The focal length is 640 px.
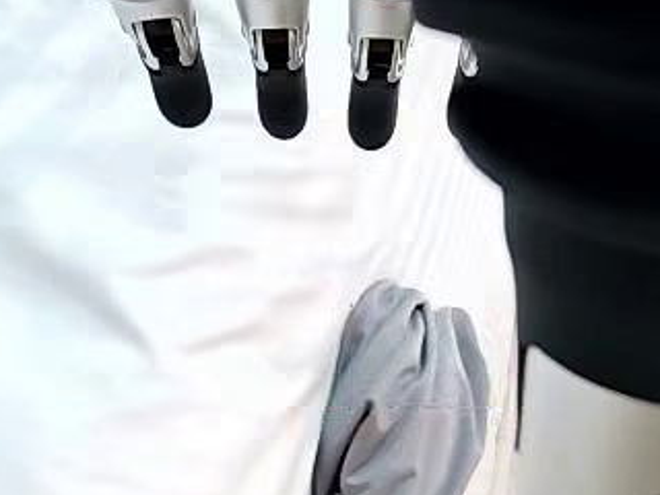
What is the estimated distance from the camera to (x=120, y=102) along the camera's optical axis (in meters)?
0.290

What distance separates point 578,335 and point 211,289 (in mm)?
208

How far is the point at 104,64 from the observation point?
298mm

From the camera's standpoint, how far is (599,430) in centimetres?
6.4

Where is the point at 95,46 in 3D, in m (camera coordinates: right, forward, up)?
(-0.107, 0.303, 0.092)

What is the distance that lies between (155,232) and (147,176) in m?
0.027

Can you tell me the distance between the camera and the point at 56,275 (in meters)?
0.249

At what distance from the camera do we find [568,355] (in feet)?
0.206

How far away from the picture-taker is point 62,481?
213mm

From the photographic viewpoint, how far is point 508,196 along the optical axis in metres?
0.062

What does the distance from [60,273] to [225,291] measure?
0.200 feet

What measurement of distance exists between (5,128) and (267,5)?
0.174 metres

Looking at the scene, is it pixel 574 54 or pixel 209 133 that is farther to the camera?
pixel 209 133

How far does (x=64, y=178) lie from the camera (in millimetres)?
268

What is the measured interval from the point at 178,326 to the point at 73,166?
0.083 m

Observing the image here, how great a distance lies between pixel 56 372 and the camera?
23.1cm

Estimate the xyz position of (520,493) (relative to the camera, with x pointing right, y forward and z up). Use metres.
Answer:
(0.023, 0.076, -0.030)

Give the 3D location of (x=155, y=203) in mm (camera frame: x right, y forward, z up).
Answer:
(-71, 269, 18)

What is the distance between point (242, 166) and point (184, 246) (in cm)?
4.7
